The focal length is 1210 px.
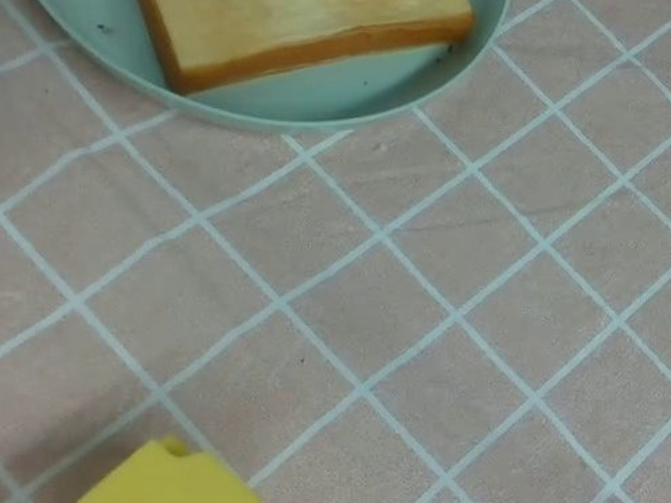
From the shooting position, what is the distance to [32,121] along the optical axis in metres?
0.416

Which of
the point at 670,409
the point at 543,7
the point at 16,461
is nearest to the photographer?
the point at 16,461

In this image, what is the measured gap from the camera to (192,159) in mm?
422

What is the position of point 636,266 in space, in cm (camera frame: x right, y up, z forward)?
(11.1, -0.6, 44.1)

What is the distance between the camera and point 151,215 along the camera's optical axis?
40.8 centimetres

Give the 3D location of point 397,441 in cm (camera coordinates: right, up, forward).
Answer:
(2.0, -6.1, 38.8)

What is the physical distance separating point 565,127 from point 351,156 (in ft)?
0.292

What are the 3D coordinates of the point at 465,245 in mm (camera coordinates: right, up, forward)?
(46, 2, 430)

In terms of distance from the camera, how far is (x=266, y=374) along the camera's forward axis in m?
0.391

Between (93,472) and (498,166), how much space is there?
181 millimetres

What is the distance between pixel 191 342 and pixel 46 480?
59mm

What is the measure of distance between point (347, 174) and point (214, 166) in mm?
46

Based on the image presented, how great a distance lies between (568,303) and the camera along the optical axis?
1.402 feet

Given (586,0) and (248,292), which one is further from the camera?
(586,0)

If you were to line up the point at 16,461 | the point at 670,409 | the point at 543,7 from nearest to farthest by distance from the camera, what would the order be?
the point at 16,461
the point at 670,409
the point at 543,7

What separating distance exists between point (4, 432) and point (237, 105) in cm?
13.6

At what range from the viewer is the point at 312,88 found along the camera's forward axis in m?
0.446

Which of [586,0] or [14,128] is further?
[586,0]

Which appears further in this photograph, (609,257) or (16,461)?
(609,257)

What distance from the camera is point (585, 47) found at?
1.603 feet

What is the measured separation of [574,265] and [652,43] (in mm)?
121

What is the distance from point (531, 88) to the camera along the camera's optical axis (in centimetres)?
47.2

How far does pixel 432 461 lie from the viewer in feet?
1.270
